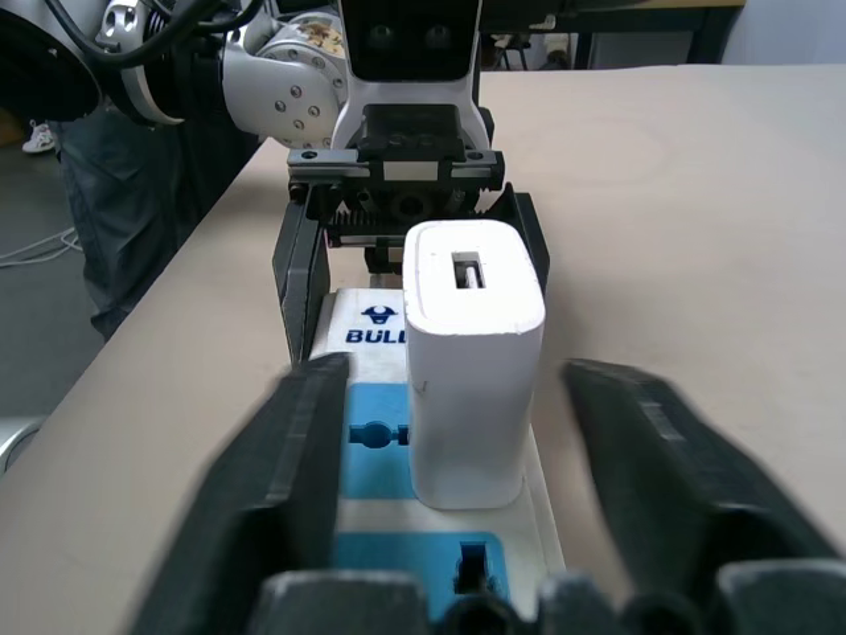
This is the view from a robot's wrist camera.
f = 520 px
Let's figure out how wide the charger at pixel 472,359 is.
[a] 1.1 cm [b] 2.2 cm [c] 0.5 cm
b
